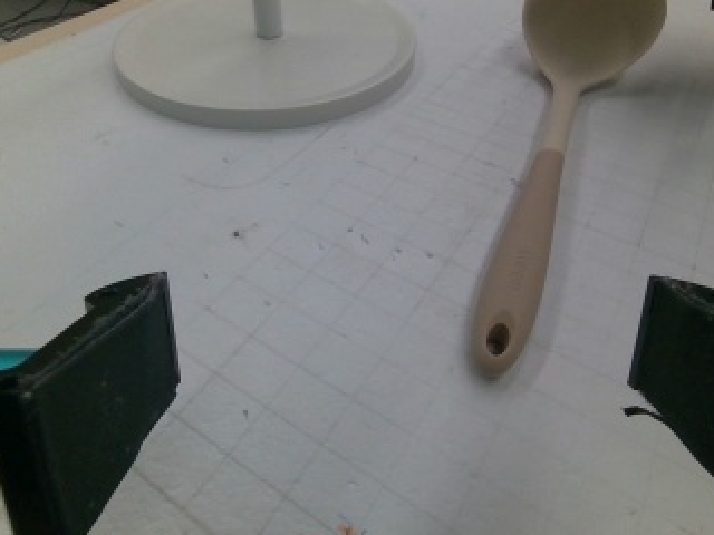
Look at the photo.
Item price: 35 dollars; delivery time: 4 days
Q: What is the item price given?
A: The item price is 35 dollars.
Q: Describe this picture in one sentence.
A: A beige ladle-like utensil lies on a white surface marked with faint grid lines, near a round pale base with a post, with dark gripper fingers at both sides.
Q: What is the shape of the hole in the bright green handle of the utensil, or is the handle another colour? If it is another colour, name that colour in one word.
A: Brown
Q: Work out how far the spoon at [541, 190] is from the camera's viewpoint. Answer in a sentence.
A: The camera is separated from the spoon at [541, 190] by 0.236 meters.
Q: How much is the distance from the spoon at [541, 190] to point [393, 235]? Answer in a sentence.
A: The real-world distance between the spoon at [541, 190] and point [393, 235] is approximately 0.076 meters.
